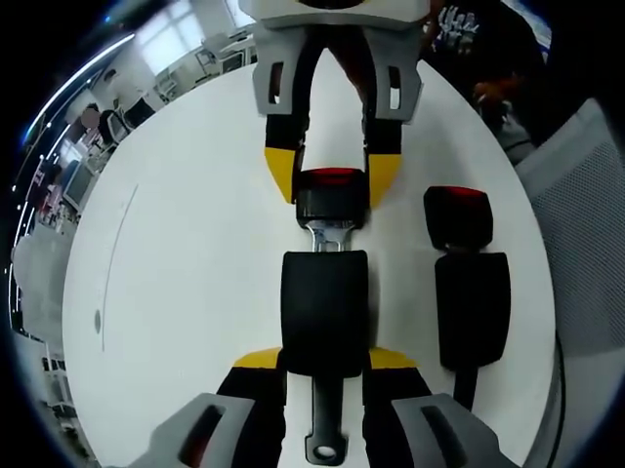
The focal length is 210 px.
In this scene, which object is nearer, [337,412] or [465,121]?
[337,412]

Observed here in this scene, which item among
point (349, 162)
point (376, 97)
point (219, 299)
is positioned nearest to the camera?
point (376, 97)

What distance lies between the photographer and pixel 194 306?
14.4 centimetres

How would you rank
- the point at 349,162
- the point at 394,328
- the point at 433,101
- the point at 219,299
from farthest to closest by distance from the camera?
the point at 433,101, the point at 349,162, the point at 219,299, the point at 394,328

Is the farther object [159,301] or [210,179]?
[210,179]

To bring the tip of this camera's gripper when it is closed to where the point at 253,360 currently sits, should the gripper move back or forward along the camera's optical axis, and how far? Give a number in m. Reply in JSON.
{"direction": "back", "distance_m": 0.033}

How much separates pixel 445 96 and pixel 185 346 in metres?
0.44

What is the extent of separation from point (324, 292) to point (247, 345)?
7.5 cm

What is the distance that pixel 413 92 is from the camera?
0.08 m

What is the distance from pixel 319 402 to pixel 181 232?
0.630ft

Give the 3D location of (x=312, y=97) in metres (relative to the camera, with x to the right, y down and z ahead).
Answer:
(-0.013, -0.201, 0.223)

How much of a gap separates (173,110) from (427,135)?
587 mm

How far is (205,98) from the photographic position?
0.31 m

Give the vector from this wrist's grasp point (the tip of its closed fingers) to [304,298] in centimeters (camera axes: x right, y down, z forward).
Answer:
(-1.3, -3.2, -0.9)

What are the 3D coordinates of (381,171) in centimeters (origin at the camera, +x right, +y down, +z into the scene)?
(3.8, -5.0, 12.3)

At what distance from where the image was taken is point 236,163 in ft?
0.63

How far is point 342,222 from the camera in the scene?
5.48 inches

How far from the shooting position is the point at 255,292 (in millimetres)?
142

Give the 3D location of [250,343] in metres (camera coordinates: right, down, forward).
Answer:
(-0.050, 0.067, 0.129)

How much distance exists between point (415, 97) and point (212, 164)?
21.4cm

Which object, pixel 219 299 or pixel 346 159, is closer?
pixel 219 299

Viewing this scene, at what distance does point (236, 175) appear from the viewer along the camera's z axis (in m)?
0.18

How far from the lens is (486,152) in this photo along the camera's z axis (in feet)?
0.52

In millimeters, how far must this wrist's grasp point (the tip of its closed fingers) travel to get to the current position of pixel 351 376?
25

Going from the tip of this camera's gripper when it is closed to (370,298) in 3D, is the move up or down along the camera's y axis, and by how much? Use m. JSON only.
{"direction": "up", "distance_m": 0.025}

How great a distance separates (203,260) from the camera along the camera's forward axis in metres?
0.16

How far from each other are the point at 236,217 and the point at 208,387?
0.15m
